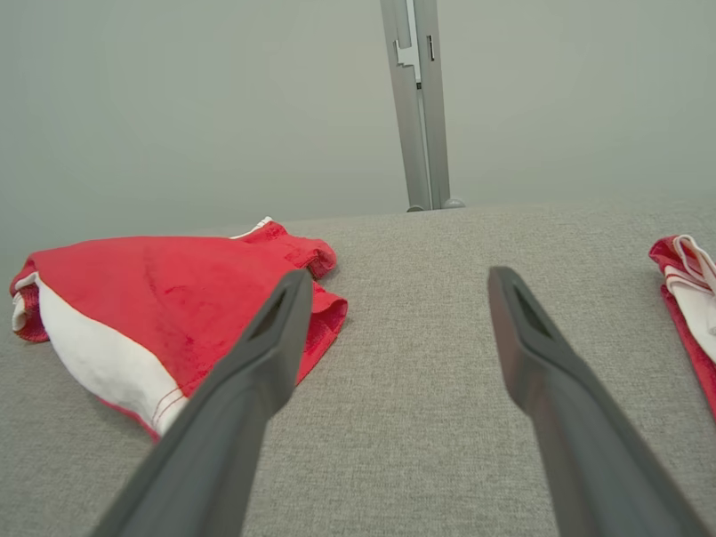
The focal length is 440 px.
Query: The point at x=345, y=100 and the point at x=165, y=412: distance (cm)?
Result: 57.7 cm.
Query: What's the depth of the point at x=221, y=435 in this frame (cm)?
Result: 7.0 cm.
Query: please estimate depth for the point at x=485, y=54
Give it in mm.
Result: 614 mm.
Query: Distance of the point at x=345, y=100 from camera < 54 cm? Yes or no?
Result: No.
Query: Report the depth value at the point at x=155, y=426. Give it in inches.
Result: 8.7 in.
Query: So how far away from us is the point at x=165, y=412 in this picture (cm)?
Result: 22.0 cm.
